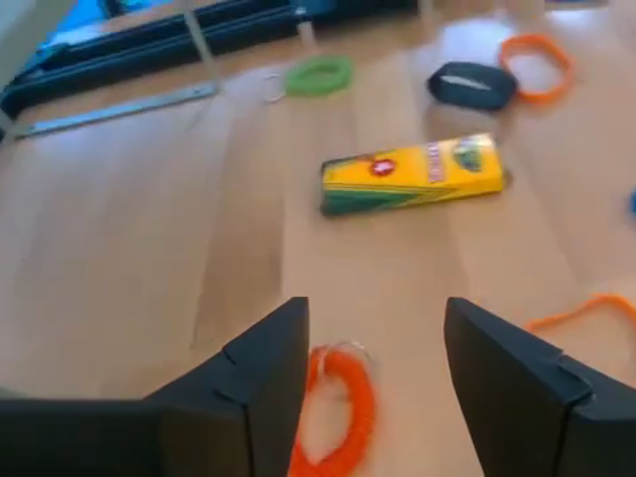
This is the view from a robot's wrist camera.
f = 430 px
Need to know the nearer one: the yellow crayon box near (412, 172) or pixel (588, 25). the yellow crayon box near (412, 172)
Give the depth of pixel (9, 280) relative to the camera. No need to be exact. 29 centimetres
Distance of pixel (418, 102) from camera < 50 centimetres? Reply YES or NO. YES
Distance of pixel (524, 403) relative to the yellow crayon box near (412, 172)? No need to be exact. 18 centimetres
